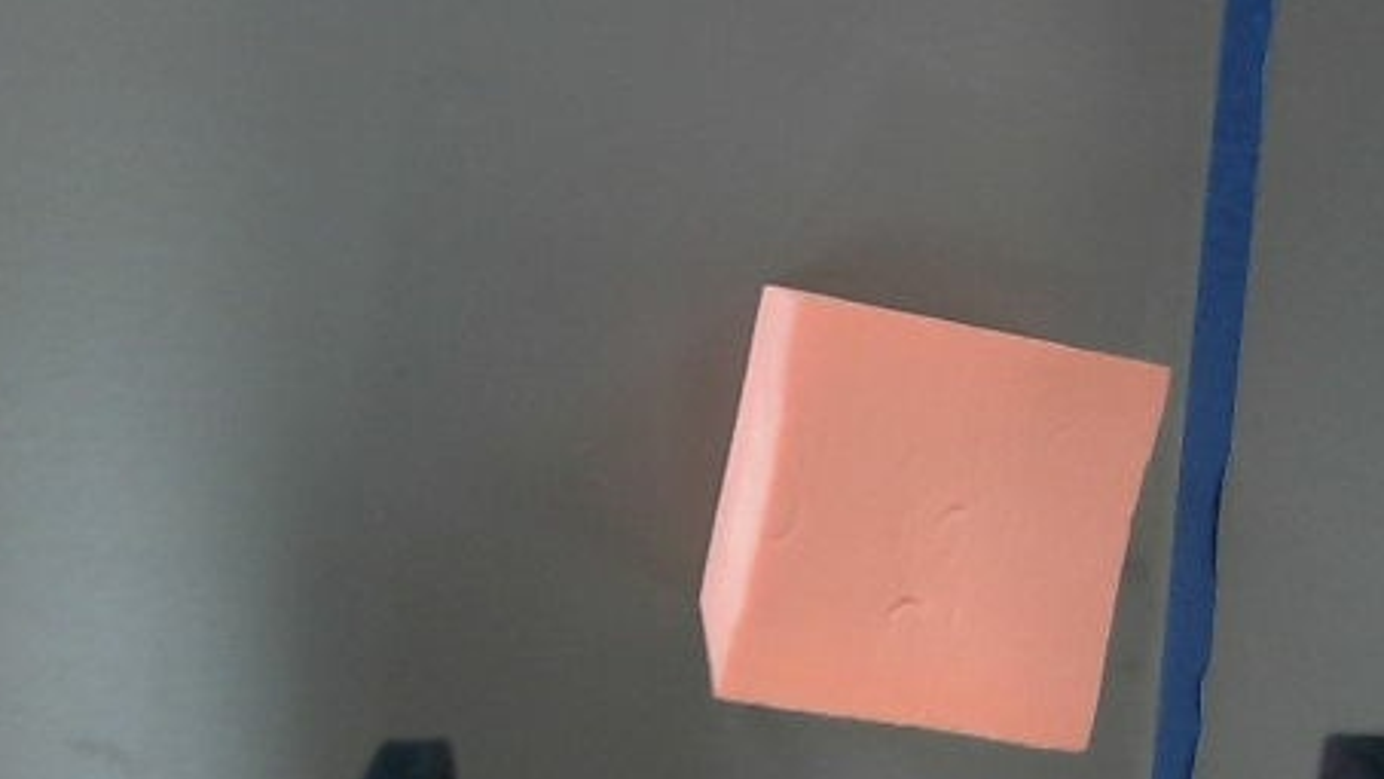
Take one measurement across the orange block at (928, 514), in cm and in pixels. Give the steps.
Actual span ≈ 6.1 cm
Opposite edges: (886, 719), (967, 327)
Span in the image = √((967 − 886)² + (719 − 327)²) = 400 px
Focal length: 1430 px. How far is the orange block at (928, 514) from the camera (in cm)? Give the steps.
Distance from the camera = focal length × actual span / span in the image = 1430 × 6.1 / 400 = 21.8 cm
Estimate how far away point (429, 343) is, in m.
0.264
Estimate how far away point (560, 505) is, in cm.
27.0
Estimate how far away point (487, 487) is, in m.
0.268
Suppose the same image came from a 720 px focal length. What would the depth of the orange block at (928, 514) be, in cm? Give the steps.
Distance from the camera = focal length × actual span / span in the image = 720 × 6.1 / 400 = 11.0 cm
